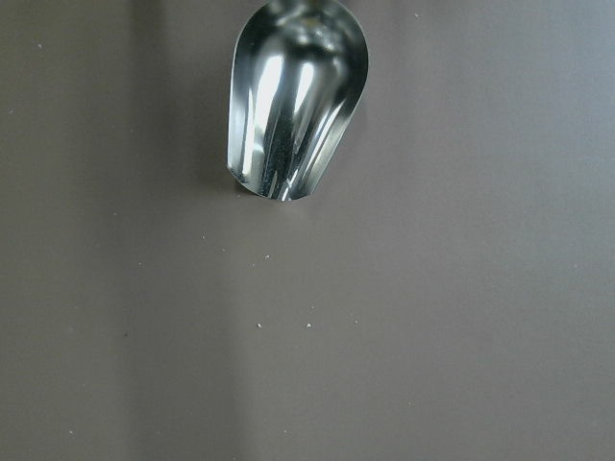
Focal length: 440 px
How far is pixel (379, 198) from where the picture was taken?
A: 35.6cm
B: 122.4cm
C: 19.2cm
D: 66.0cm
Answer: A
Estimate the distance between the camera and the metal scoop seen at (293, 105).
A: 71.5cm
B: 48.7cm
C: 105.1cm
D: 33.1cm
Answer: D
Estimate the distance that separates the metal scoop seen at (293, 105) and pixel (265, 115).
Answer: 2.2cm
